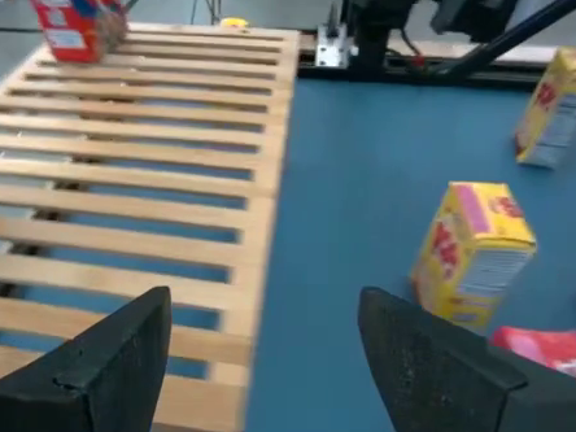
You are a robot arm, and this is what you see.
- Would the wooden rack at x=179, y=104 be cut away before the middle if you cropped the photo bit by bit from its left side?
- Yes.
- For the wooden rack at x=179, y=104 to come late in a sideways sweep across the picture, which side should the sweep start on, right or left?
- Right.
- Should a rope on the red box at x=82, y=18 be pulled leftwards to centre it in the frame?
- No.
